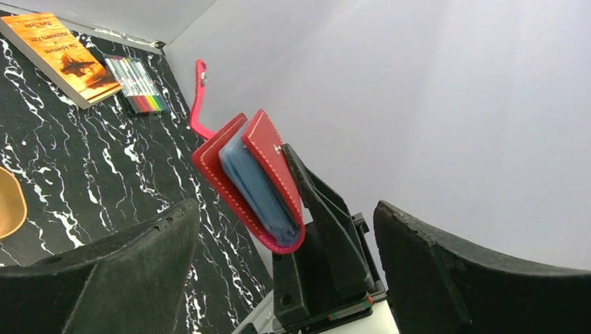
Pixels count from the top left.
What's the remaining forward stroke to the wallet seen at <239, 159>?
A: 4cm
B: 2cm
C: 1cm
B: 2cm
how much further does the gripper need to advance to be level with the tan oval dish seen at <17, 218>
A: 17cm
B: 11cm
B: 11cm
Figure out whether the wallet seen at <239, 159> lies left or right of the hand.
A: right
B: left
B: left
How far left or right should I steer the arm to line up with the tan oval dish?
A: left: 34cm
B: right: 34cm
A: left: 34cm
